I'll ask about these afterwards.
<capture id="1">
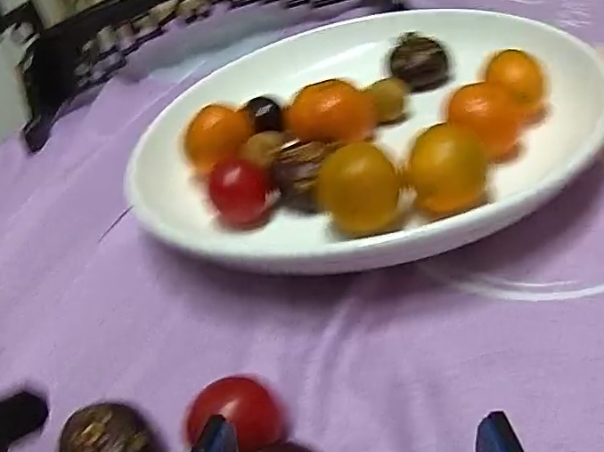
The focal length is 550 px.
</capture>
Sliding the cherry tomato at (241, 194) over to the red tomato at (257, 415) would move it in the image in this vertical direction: down.
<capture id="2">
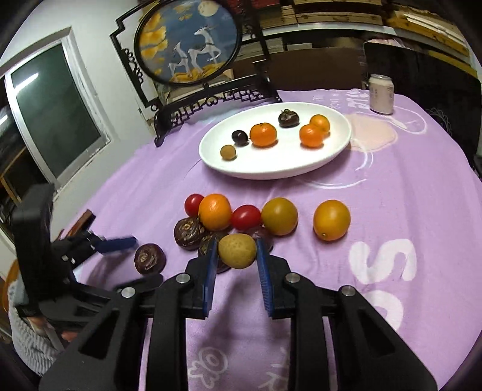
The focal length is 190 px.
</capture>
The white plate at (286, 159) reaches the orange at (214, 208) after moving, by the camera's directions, 93 mm left, 65 mm down and 68 mm back.
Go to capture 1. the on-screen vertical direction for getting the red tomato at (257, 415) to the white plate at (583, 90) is up
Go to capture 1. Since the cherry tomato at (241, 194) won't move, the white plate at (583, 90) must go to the left in the image to meet it.
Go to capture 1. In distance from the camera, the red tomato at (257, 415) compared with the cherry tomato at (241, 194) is closer.
